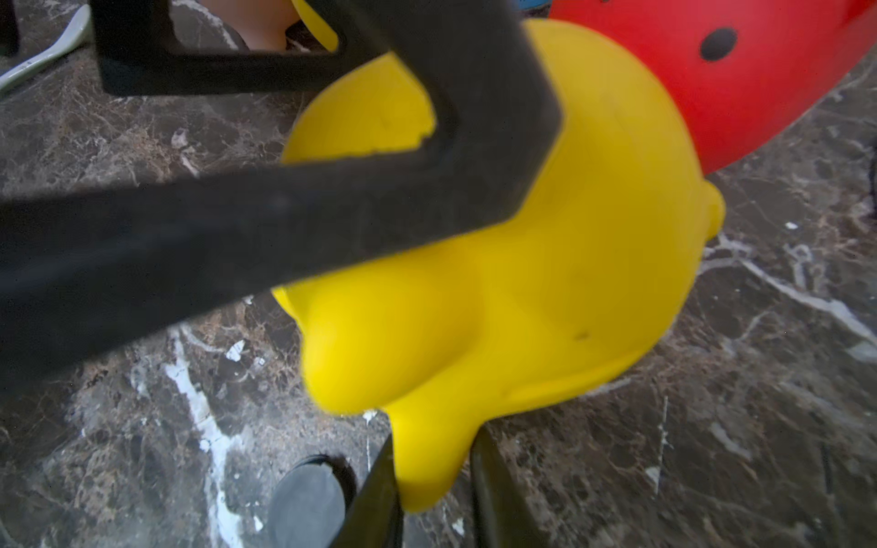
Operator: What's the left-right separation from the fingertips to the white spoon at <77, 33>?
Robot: 12 in to the left
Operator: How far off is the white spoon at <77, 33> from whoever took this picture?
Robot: about 10 in
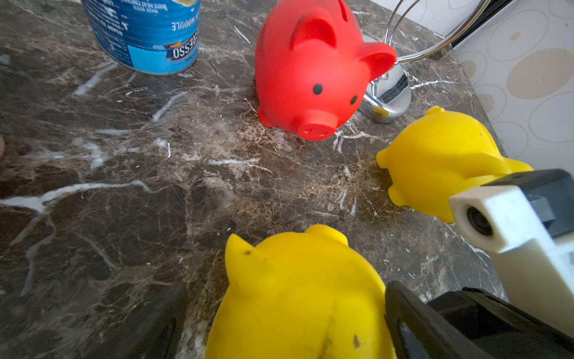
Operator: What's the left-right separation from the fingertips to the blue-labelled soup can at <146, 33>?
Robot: 4 in to the left
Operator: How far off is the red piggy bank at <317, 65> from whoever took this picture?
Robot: about 6 in
